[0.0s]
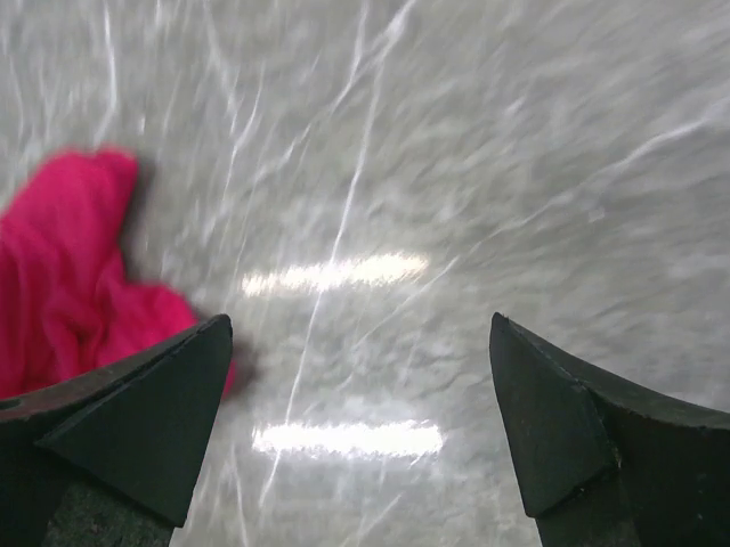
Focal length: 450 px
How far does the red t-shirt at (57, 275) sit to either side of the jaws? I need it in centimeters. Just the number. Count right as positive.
-24.5
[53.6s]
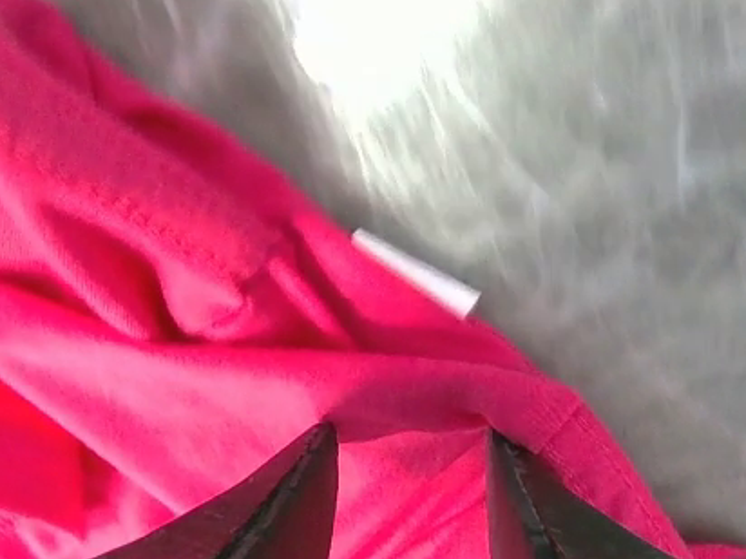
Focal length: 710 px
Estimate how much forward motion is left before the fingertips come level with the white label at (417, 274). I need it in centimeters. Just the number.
1.6
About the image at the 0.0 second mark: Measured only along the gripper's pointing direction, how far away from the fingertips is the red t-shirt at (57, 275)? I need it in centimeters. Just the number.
13.8
